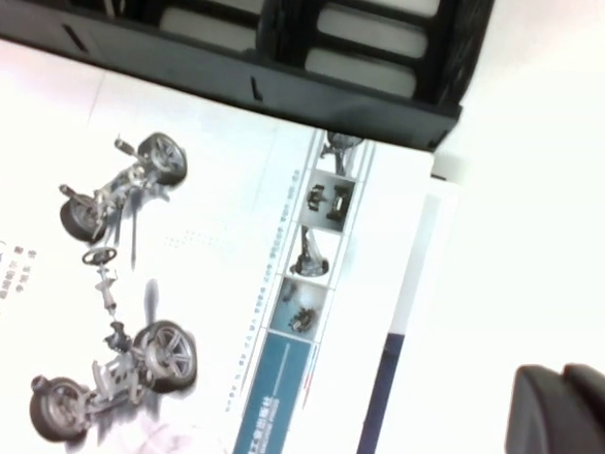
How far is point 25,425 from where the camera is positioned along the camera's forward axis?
28.1cm

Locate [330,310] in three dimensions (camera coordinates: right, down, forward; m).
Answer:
(0.013, 0.039, 0.289)

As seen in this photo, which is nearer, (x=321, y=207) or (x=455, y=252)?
(x=321, y=207)

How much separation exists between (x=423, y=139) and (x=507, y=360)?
12.8cm

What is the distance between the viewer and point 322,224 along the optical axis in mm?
294

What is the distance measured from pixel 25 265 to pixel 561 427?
26.2 cm

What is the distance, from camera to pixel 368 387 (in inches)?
11.16

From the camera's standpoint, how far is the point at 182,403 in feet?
0.93

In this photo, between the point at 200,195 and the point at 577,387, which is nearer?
the point at 577,387

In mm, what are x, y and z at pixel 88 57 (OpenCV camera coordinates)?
(-102, -80, 303)

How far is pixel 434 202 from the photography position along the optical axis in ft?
1.04

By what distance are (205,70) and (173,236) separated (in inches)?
3.06

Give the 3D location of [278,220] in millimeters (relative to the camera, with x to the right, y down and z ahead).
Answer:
(-12, -3, 297)

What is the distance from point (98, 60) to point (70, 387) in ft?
0.50

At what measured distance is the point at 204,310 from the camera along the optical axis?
291 millimetres

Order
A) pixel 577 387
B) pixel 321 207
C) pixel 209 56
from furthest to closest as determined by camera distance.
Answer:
pixel 321 207, pixel 209 56, pixel 577 387

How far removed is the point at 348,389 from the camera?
0.930ft

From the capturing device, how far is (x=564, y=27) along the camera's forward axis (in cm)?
35.9

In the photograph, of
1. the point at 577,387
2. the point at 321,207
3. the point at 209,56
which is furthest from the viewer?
the point at 321,207

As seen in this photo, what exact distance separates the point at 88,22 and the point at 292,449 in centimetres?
20.2

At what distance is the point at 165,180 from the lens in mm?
302

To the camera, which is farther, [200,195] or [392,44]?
[392,44]

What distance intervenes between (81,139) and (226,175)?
7.2 centimetres
